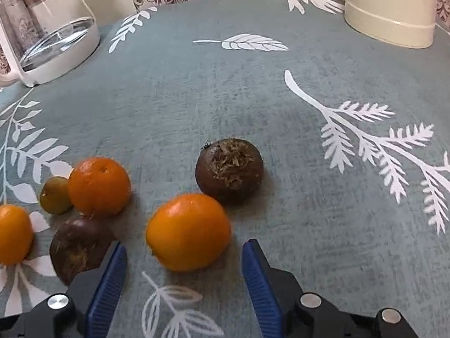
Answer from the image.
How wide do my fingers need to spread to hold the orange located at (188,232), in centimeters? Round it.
~4cm
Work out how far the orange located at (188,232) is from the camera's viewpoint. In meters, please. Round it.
~0.13m
